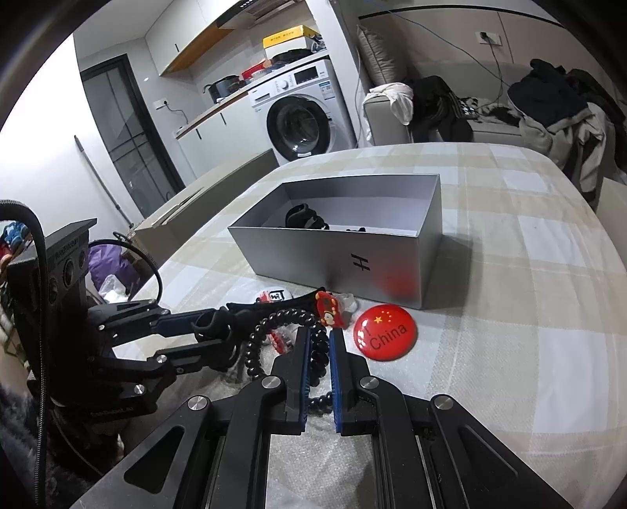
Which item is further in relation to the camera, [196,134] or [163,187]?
[163,187]

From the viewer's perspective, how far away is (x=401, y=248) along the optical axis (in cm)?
13.6

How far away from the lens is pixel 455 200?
25.2cm

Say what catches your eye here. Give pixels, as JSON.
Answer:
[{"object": "black bead bracelet", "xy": [270, 333]}, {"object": "checked tablecloth", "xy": [529, 294]}]

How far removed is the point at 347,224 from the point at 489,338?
19.0 centimetres

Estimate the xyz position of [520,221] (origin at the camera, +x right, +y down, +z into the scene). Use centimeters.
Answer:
(21.4, -5.4, 18.8)

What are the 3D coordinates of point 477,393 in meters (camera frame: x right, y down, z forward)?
(0.090, 0.070, 0.105)

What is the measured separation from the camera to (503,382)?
0.333 feet

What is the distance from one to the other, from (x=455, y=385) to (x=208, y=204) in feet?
1.964

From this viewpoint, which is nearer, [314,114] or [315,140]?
[314,114]

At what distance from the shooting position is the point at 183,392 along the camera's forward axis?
0.166m

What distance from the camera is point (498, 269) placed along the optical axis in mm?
161

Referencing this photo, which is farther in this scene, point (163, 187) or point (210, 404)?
point (163, 187)

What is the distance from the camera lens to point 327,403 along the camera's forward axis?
0.131m

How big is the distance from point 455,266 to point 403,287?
0.211 ft

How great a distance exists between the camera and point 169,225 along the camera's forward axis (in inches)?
18.05

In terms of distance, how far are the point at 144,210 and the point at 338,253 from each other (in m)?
2.409

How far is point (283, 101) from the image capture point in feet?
3.851
